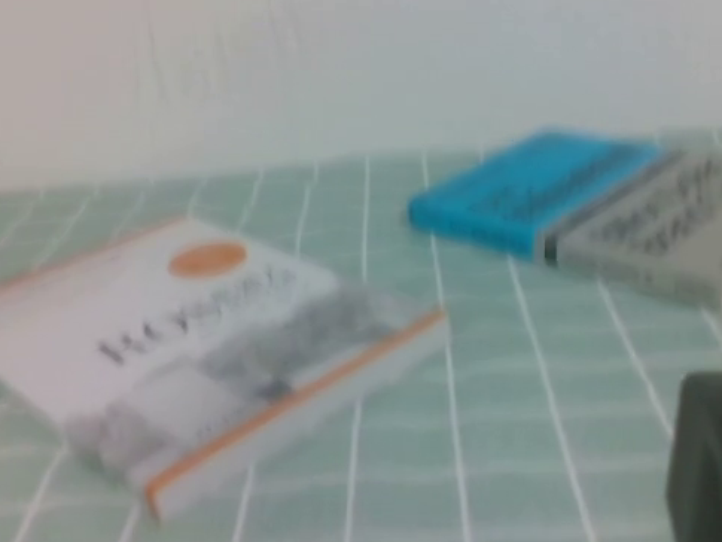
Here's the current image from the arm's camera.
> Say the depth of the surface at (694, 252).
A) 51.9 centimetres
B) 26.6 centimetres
A
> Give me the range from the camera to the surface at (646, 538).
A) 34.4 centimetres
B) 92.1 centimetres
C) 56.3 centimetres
A
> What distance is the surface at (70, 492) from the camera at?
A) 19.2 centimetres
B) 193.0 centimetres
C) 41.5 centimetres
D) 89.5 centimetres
C
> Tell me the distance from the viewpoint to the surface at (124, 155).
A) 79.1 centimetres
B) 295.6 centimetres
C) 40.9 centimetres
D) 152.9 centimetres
A
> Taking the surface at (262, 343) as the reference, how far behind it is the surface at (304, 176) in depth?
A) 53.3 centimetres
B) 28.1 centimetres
B
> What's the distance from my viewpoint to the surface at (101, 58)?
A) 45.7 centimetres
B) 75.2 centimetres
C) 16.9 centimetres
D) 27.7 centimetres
B
